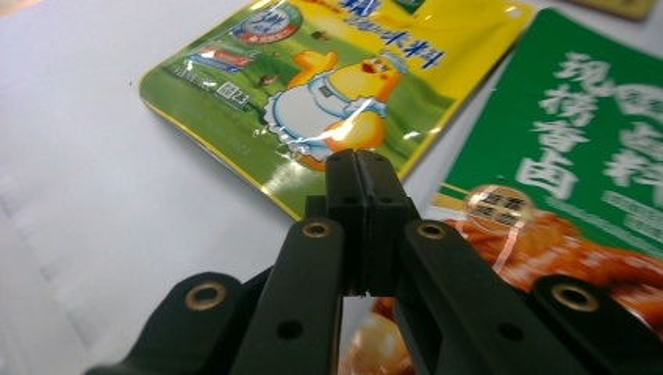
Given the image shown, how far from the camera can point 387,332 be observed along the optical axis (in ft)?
0.39

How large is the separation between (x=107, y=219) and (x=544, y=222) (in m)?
0.18

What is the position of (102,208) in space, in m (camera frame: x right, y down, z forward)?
(-0.104, 0.010, 0.153)

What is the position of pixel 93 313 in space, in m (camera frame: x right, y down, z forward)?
(-0.091, 0.049, 0.129)

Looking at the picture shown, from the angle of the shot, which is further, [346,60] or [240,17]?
[240,17]

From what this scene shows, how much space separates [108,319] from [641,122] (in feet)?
0.83

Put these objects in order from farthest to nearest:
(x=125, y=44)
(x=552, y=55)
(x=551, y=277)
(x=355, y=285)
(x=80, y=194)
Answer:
(x=125, y=44), (x=552, y=55), (x=80, y=194), (x=355, y=285), (x=551, y=277)

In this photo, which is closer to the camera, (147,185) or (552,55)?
(147,185)

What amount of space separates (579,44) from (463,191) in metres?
0.12

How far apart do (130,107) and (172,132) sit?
34 mm

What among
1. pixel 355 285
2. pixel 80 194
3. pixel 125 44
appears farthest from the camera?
pixel 125 44

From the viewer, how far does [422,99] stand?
0.17 m

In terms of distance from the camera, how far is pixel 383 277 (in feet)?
0.27

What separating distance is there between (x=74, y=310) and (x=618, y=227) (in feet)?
0.70

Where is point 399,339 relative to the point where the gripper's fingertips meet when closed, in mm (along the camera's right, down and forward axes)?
(13, 46, 3)

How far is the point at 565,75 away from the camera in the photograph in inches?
6.97

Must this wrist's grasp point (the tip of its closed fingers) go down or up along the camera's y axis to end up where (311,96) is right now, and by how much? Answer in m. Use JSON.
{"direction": "up", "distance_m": 0.050}

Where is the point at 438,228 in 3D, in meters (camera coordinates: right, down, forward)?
(0.024, 0.009, 0.075)

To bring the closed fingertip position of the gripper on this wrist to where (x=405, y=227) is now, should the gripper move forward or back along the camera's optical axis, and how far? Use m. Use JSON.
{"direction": "back", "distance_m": 0.038}

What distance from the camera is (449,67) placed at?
17.9 centimetres

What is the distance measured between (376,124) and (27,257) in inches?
6.31

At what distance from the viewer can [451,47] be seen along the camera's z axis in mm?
187

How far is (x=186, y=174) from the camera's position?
0.535 ft

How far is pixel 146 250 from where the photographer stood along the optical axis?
142 mm

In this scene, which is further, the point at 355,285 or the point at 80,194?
the point at 80,194

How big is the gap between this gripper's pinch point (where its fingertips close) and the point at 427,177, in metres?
0.06

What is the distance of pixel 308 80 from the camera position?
0.542 ft
